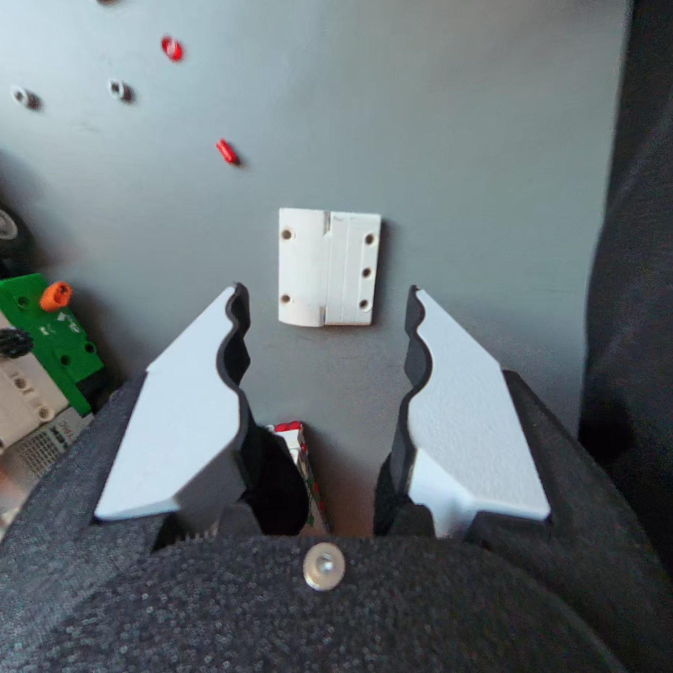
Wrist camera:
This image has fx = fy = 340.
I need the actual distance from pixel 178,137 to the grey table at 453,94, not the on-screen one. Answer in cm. Estimated: 12.7 cm.
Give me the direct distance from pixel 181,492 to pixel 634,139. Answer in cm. It's about 20.8 cm.
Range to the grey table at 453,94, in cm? Roughly 14.9 cm.
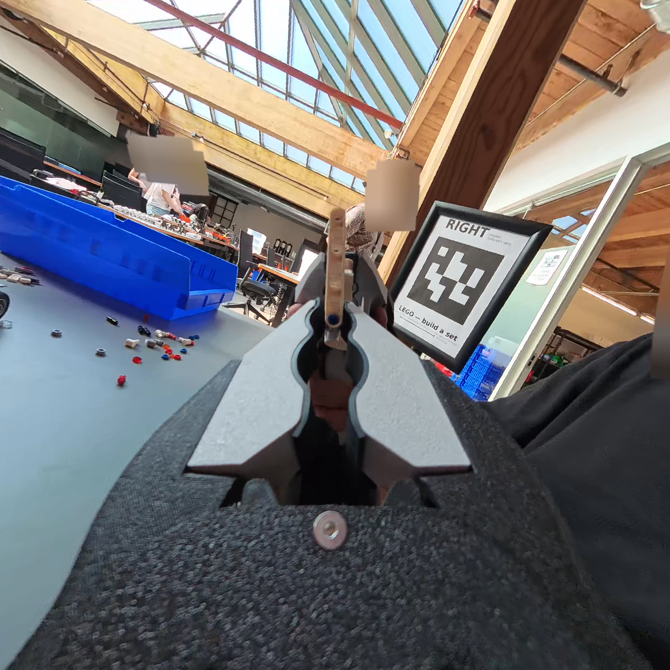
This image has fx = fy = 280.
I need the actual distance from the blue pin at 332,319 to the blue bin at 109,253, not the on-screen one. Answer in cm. Estimated: 44.4 cm.
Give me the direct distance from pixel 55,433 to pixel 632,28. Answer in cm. It's about 373.8 cm.
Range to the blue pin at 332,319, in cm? Roughly 12.2 cm.
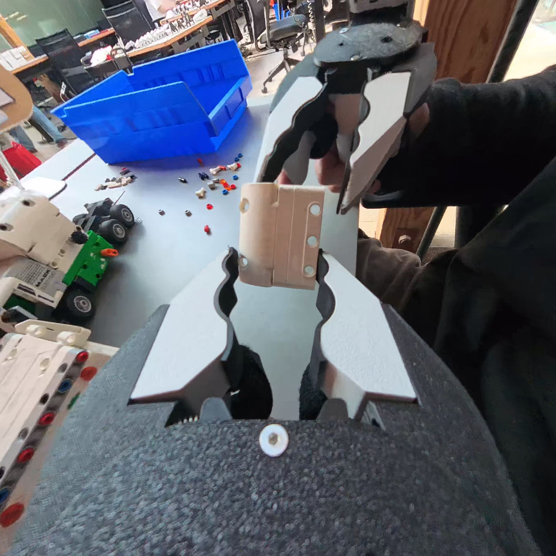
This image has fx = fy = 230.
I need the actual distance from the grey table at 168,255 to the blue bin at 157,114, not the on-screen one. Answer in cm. Estimated: 25.6 cm.
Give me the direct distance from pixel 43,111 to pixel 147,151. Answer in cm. It's about 599.2 cm.
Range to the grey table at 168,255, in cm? Roughly 27.1 cm.
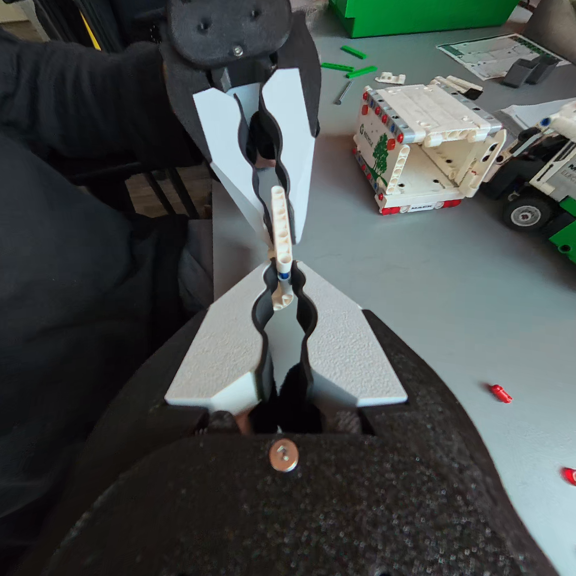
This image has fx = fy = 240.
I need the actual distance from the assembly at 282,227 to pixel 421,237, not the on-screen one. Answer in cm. Estimated: 14.2 cm.
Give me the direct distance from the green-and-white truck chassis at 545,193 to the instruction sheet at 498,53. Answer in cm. It's about 36.3 cm.
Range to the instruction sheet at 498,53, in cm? Roughly 36.3 cm.
